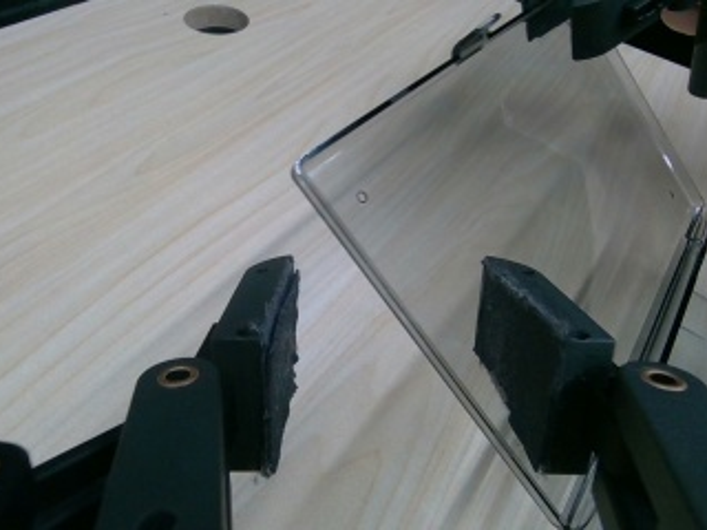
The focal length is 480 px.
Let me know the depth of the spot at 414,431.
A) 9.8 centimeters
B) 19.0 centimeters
B)
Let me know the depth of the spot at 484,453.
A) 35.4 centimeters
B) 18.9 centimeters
B)
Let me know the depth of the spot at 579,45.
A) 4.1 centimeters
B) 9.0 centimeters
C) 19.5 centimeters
C)
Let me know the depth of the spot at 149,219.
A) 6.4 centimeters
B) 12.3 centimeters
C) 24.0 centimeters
C)
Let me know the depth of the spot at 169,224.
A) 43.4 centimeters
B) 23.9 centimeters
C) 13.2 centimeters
B)
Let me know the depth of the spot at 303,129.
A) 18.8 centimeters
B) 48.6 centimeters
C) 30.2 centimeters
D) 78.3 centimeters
C)
